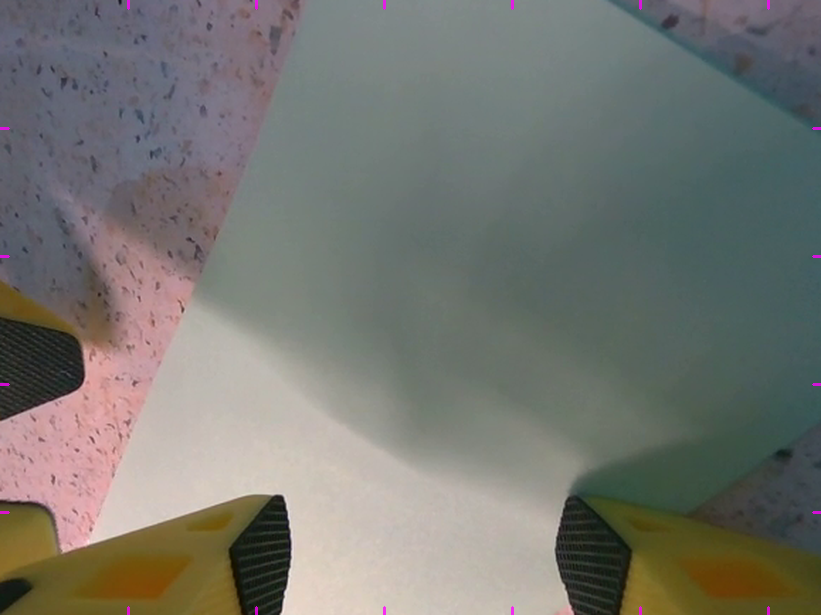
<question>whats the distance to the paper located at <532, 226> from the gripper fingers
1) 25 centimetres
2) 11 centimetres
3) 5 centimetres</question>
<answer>3</answer>
